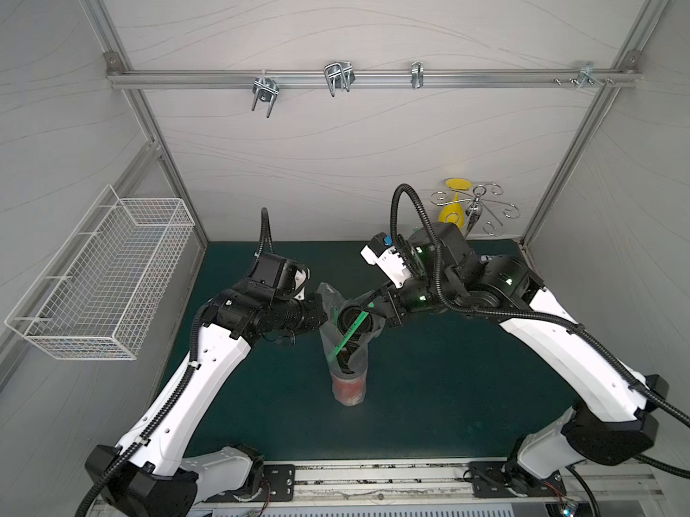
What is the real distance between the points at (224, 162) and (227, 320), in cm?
70.2
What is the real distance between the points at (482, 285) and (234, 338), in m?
0.337
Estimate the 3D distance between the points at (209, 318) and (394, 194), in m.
0.314
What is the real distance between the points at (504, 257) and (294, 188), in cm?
78.7
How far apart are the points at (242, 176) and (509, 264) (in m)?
0.866
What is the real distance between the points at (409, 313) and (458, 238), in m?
0.151
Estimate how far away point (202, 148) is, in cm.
98.4
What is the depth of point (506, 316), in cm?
42.1
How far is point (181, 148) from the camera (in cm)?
98.3
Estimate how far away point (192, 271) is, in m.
1.187
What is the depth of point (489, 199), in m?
0.891
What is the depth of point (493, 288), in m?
0.422
